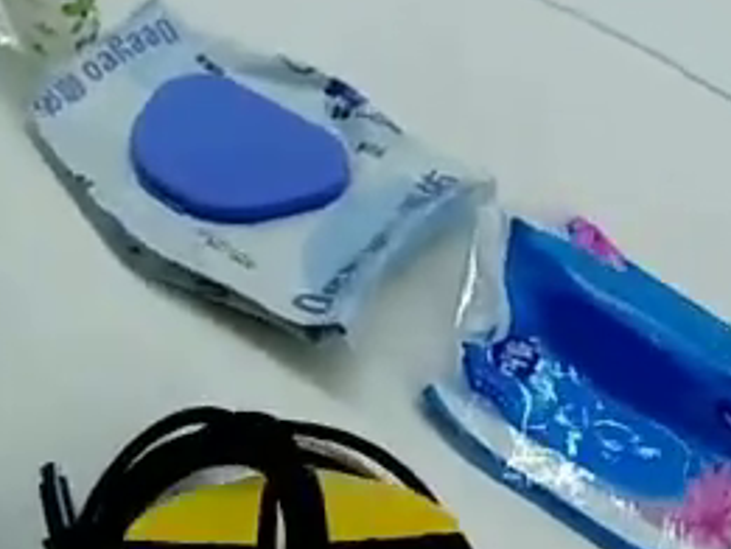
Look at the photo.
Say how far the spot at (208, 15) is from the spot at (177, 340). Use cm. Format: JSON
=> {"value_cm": 23.0}
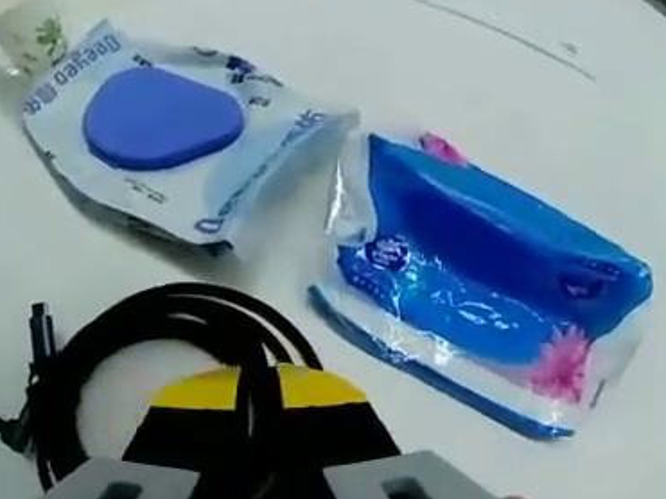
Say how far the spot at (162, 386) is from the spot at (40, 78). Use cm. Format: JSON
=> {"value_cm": 25.7}
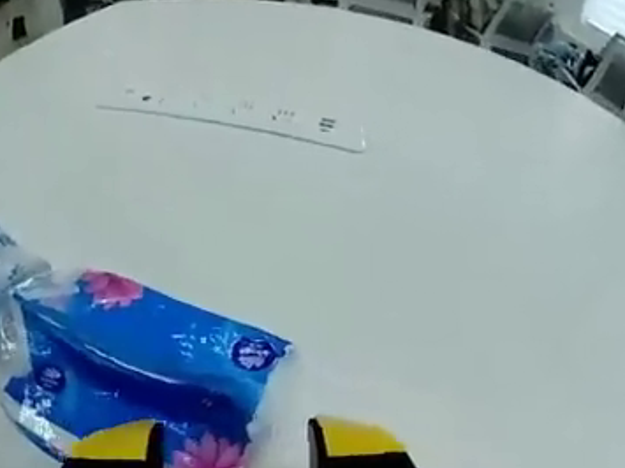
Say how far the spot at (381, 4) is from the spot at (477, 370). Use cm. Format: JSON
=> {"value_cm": 220.7}
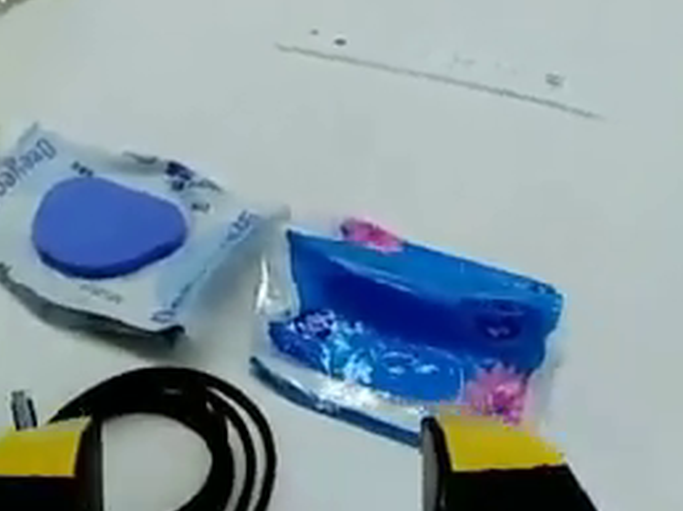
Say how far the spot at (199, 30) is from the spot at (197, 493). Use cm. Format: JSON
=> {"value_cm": 46.2}
